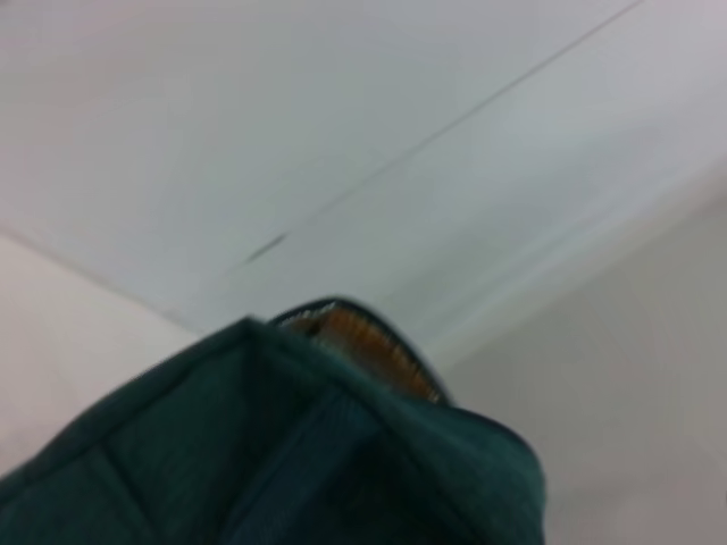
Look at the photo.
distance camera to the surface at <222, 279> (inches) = 28
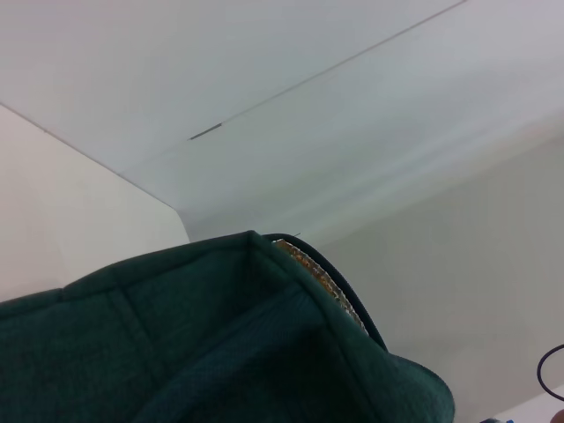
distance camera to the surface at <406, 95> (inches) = 30
